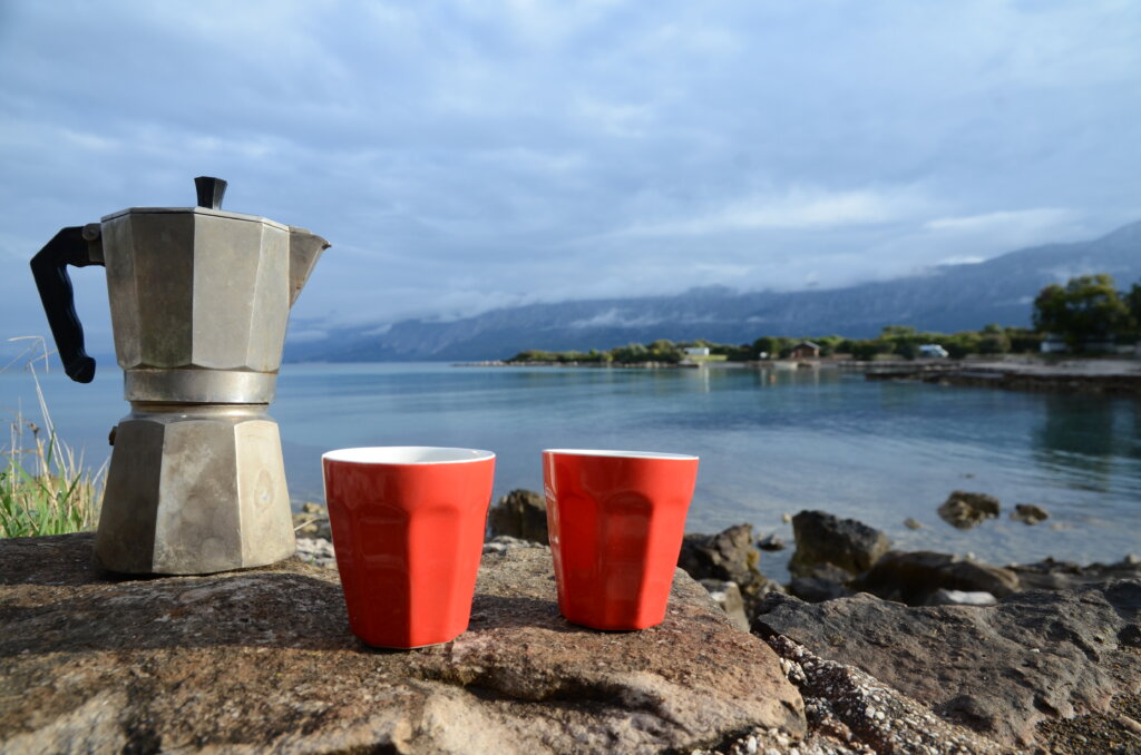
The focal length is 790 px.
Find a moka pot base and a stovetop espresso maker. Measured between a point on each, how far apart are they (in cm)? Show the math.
Moka pot base: pixel (195, 490), depth ≈ 43.0 cm
Stovetop espresso maker: pixel (186, 379), depth ≈ 43.3 cm
Gap across the image ≈ 6.1 cm
Depth gap = 43.3 − 43.0 = 0.3 cm
Distance = √(gap across the image² + depth gap²) = √(6.1² + 0.3²) = 6.1 cm
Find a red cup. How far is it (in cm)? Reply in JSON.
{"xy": [408, 537], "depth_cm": 30.1}
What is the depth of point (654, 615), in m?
0.35
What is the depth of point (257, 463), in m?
0.45
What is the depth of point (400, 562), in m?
0.30
